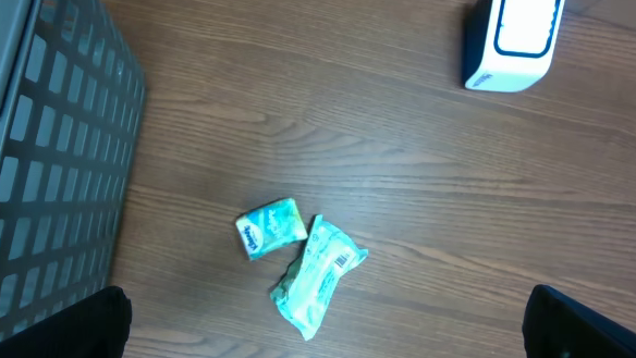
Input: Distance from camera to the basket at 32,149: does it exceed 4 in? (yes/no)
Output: yes
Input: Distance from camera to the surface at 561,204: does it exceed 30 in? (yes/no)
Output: no
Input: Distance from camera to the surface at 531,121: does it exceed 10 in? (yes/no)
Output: yes
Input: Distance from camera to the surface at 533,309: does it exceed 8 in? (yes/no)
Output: no
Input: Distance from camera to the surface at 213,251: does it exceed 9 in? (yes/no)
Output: yes
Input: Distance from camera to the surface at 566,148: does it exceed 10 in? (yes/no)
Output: yes
